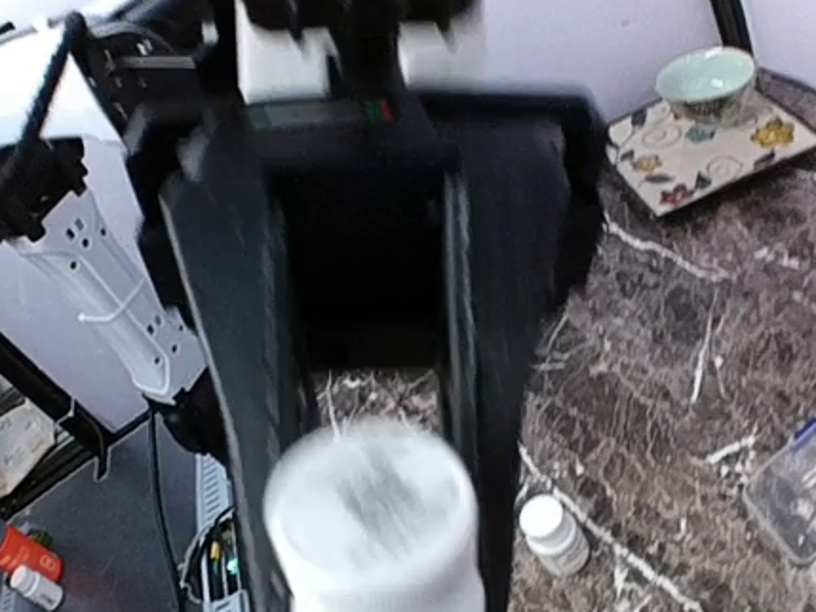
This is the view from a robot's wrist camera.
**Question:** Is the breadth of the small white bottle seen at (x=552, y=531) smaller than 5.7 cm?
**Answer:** yes

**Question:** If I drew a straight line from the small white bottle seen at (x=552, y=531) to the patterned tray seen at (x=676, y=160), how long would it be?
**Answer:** 45.6 cm

